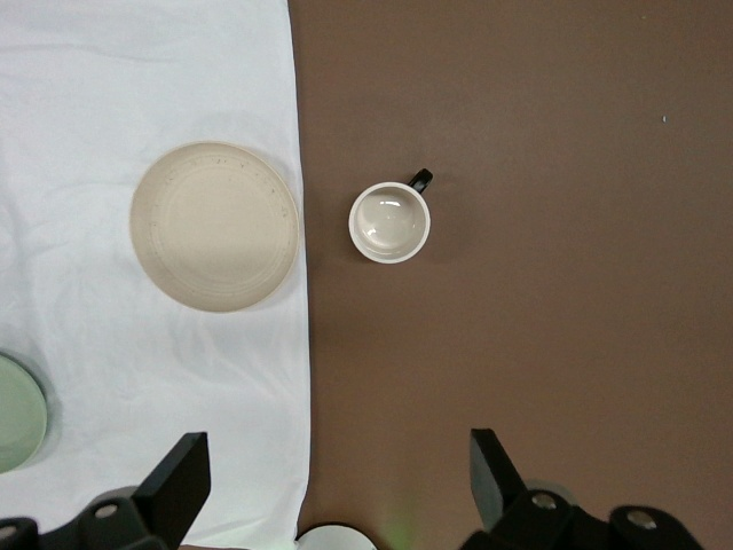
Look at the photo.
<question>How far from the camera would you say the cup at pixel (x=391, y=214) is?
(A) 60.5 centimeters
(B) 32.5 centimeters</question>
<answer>A</answer>
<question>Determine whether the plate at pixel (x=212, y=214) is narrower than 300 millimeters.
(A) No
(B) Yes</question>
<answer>B</answer>
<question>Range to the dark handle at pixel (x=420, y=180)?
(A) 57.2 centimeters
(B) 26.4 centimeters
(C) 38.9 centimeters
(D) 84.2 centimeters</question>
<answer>A</answer>
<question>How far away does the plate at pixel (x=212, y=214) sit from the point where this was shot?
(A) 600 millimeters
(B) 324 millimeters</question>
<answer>A</answer>
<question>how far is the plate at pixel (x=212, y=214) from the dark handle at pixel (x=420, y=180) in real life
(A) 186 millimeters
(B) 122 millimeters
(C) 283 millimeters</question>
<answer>C</answer>
